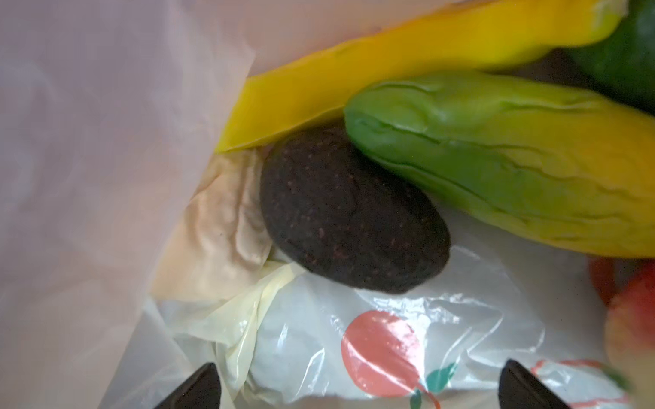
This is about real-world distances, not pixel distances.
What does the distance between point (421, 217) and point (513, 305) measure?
60 millimetres

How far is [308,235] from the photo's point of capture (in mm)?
113

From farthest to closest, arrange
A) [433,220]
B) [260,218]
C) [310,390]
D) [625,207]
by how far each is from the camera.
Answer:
[310,390], [260,218], [433,220], [625,207]

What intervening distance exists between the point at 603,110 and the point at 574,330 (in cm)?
8.4

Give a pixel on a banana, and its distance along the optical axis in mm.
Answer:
(417, 56), 107 mm

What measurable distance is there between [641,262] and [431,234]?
0.07 meters

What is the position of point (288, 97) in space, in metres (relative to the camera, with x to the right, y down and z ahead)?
(-0.016, -0.044, 0.131)

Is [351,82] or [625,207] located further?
[351,82]

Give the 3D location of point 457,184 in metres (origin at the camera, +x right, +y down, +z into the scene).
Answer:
(0.045, -0.006, 0.096)

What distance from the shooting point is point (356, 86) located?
4.69 inches

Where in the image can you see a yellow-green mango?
(551, 164)

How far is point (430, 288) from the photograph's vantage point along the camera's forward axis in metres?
0.14

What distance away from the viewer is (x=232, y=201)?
0.474 feet

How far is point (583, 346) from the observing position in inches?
4.23

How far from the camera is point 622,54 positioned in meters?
0.08

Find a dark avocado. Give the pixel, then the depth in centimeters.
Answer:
[351, 217], 10.7 centimeters

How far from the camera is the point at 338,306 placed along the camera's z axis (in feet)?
0.52

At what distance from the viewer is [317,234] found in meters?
0.11

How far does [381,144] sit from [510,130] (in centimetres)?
4.2

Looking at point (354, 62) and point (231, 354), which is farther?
point (231, 354)
